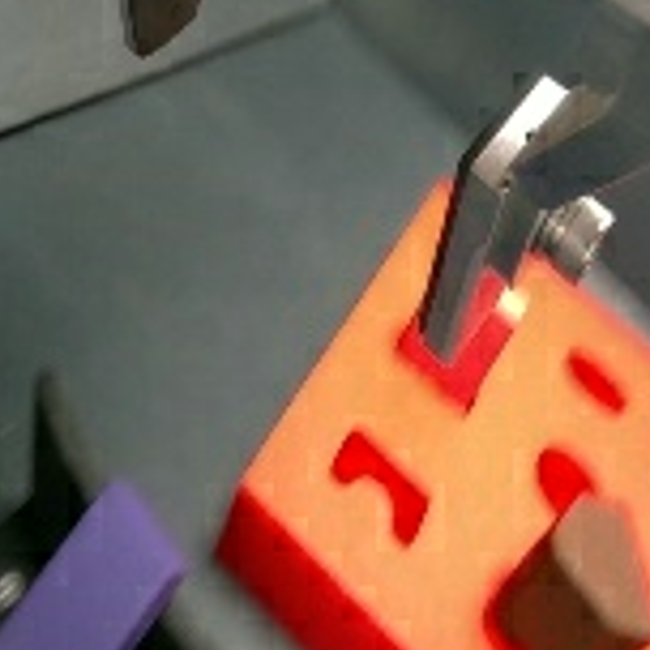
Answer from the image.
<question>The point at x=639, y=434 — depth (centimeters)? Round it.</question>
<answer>That's 38 centimeters.</answer>
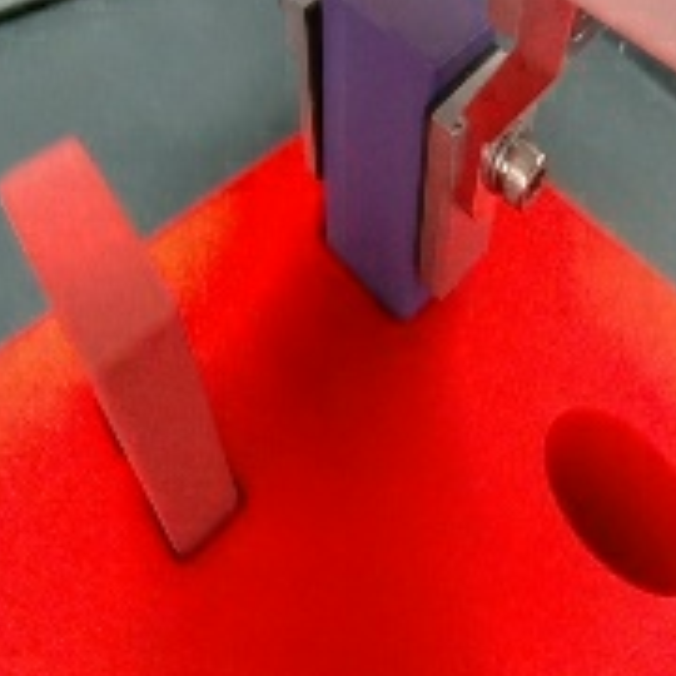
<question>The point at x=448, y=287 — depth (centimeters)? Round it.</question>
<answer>That's 15 centimeters.</answer>
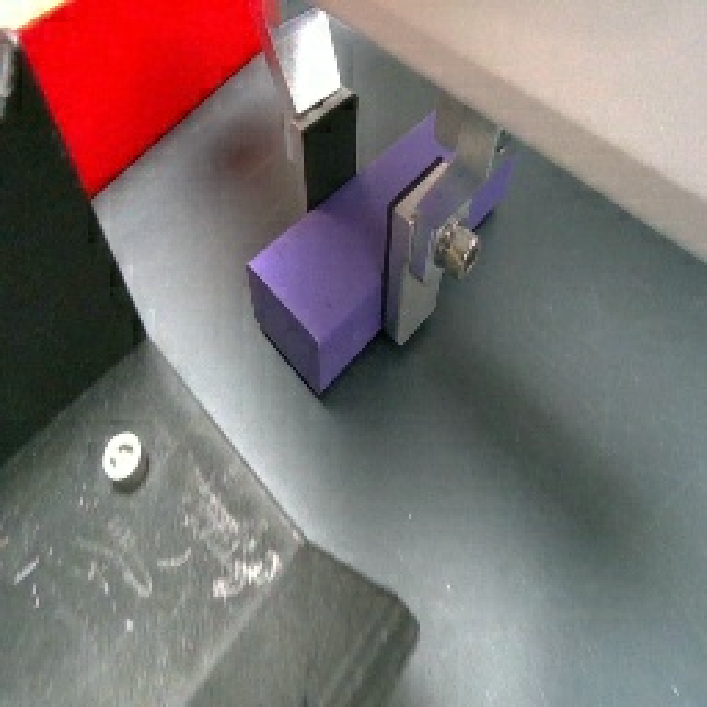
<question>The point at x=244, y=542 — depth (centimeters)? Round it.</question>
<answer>That's 11 centimeters.</answer>
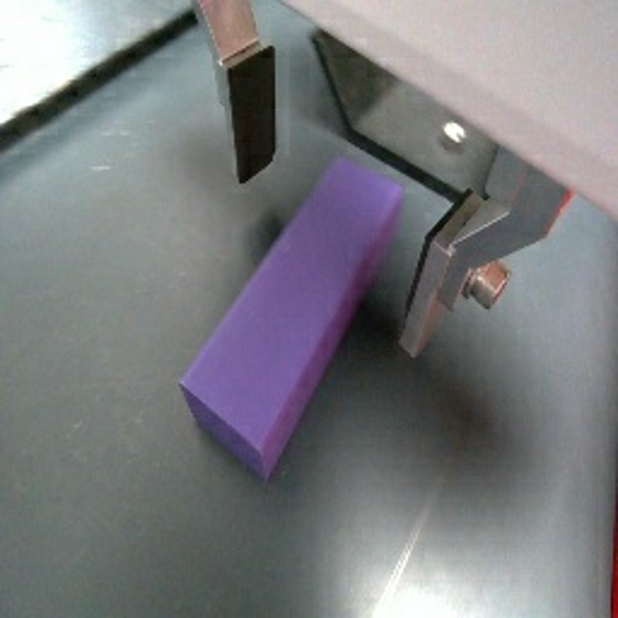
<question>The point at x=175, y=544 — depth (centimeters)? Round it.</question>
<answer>That's 11 centimeters.</answer>
